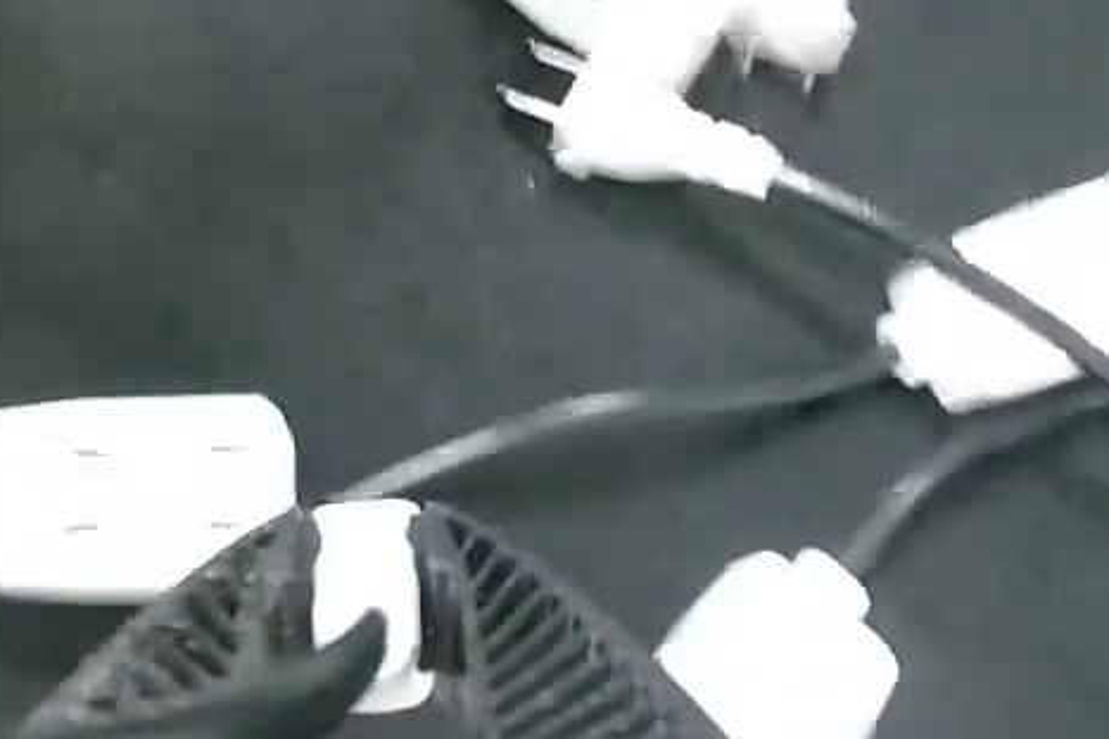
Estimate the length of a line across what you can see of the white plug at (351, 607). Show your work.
Actual size ~ 1.2 cm
Edge pixels: (313, 611), (420, 602)
Size in pixels = sqrt((420 - 313)**2 + (611 - 602)**2) = 107 px
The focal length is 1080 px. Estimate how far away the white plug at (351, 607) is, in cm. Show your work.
Distance = focal length * actual size / size in pixels = 1080 * 1.2 / 107 = 12.1 cm
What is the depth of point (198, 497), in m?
0.169
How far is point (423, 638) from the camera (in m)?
0.125
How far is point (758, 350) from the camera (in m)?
0.214
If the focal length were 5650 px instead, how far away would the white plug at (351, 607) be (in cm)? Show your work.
Distance = focal length * actual size / size in pixels = 5650 * 1.2 / 107 = 63.4 cm
